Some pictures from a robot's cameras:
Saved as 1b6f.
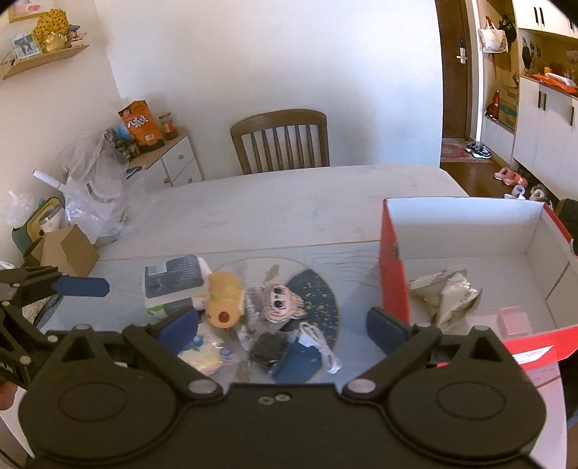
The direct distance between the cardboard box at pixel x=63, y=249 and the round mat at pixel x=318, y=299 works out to fifty-two centimetres.
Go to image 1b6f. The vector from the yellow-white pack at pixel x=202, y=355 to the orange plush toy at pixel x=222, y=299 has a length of seven centimetres.
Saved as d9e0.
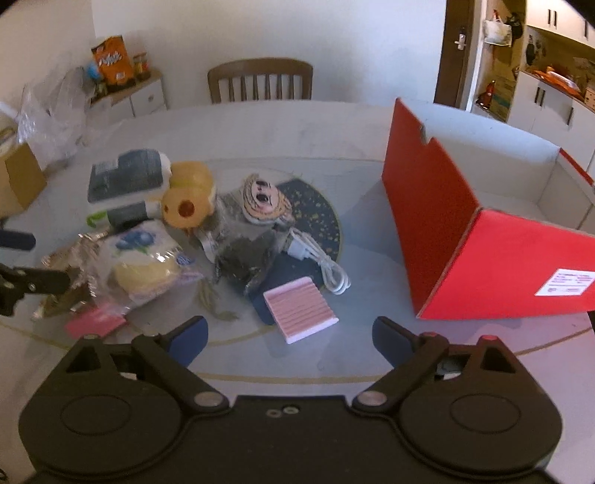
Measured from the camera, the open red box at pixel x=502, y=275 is fifteen centimetres away.
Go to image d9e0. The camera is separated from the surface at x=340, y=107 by fifty-three centimetres.
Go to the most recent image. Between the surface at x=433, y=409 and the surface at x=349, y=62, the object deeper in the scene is the surface at x=349, y=62.
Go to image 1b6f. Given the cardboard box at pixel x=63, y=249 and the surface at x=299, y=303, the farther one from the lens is the cardboard box at pixel x=63, y=249.
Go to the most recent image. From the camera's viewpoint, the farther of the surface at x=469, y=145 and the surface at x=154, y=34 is the surface at x=154, y=34.
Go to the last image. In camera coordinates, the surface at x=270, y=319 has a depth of twenty centimetres.
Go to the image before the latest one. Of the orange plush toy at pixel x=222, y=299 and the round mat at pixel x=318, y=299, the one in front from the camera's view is the orange plush toy.
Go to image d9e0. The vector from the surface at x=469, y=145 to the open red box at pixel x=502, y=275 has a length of twenty-one centimetres.
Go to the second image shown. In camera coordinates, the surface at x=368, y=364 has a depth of seventeen centimetres.
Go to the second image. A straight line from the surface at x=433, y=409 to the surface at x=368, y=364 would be fourteen centimetres long.
